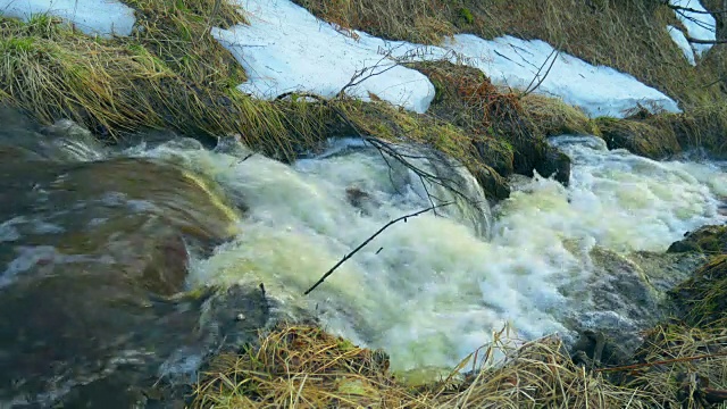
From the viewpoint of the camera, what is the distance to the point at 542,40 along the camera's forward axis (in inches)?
398

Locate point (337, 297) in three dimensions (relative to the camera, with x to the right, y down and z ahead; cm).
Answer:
(-14, 52, 354)

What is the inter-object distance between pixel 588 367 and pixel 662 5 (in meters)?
10.8

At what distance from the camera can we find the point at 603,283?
4.46m

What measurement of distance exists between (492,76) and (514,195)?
2.86 m

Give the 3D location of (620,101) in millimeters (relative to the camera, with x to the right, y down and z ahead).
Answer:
(3731, -1491, 9062)

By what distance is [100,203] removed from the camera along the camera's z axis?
3.27 meters

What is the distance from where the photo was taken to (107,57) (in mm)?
4547

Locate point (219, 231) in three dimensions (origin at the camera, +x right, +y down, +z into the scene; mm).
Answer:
(-836, 155, 3637)

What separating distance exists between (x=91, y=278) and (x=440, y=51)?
6110mm

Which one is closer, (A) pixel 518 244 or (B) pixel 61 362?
(B) pixel 61 362

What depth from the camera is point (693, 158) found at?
330 inches

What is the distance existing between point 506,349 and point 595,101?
696 cm

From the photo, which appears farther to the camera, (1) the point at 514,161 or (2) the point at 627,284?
(1) the point at 514,161

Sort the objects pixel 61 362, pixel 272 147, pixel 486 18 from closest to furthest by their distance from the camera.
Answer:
pixel 61 362, pixel 272 147, pixel 486 18

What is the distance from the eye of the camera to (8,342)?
7.74 feet

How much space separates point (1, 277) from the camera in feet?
8.55

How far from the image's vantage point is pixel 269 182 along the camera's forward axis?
14.3ft

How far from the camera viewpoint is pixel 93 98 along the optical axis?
4.24m

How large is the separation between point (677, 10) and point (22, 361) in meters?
12.7

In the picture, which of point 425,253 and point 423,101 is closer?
point 425,253

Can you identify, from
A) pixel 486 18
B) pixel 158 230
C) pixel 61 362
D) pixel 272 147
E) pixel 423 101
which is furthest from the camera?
pixel 486 18

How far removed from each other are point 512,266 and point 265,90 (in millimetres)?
2466
